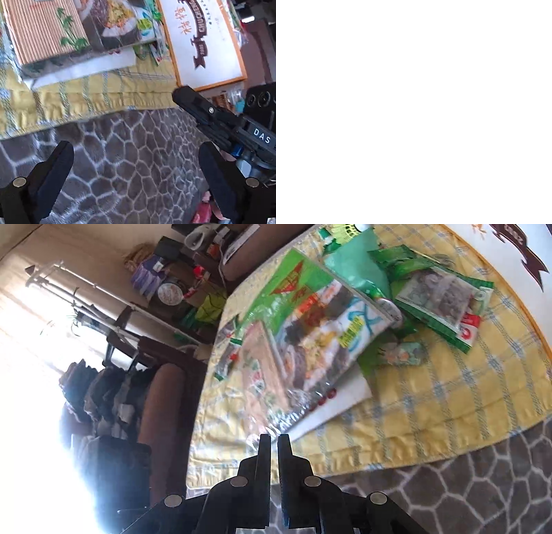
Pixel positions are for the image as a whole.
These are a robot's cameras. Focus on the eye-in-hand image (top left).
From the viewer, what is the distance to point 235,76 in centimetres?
34.4

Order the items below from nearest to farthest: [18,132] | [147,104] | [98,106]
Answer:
[18,132]
[98,106]
[147,104]

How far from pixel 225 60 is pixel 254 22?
7.119ft

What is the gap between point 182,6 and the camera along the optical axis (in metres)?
0.39

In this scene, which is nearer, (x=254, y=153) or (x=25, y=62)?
(x=25, y=62)

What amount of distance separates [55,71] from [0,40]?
5.9 cm

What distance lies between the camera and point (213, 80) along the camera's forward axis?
1.215 ft

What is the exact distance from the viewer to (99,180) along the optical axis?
0.19 m

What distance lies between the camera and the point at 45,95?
0.15 meters

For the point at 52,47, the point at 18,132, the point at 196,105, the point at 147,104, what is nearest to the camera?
the point at 18,132

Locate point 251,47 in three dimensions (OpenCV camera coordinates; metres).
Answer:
(1.224, -0.663, 1.673)

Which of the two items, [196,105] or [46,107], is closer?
[46,107]

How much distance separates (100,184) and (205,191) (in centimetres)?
40.3

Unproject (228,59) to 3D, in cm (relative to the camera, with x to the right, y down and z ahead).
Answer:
(18.8, -10.4, 34.6)

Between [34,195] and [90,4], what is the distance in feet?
0.64

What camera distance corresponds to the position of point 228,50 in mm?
344

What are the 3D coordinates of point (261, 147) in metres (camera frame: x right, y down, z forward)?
(0.112, 0.035, 0.144)

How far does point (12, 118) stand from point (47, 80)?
4.7 centimetres

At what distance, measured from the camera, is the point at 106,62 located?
0.689ft

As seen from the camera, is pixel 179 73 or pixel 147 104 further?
pixel 179 73

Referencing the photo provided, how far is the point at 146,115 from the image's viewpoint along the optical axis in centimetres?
28.9

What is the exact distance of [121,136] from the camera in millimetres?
230

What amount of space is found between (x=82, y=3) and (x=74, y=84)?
0.09 meters
